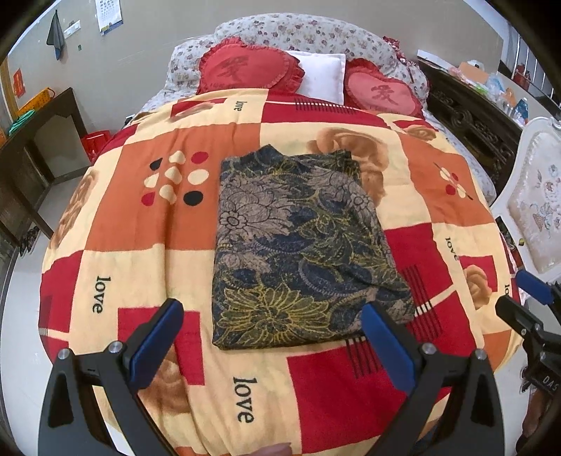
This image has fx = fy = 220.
### What depth does the camera see the point at 265,210 at? Measure in centimetres.
roughly 29.0 cm

### Camera-to-bed seen at 147,218 range? Measure in centimetres.
roughly 28.7 cm

### What depth would a depth sensor at the camera report for the point at 225,380? Measure in centimetres.
roughly 19.3 cm

